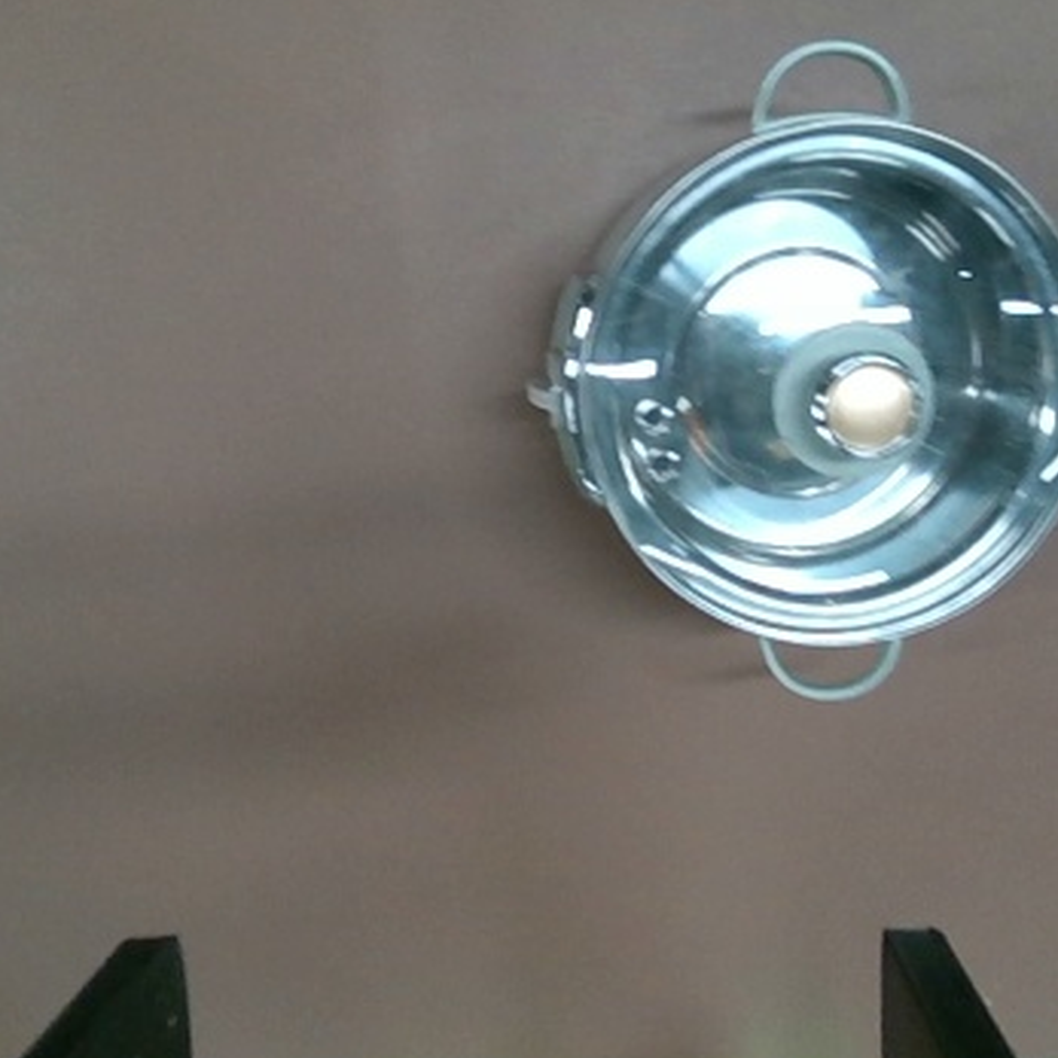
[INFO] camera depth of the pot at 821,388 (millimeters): 510
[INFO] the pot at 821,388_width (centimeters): 25
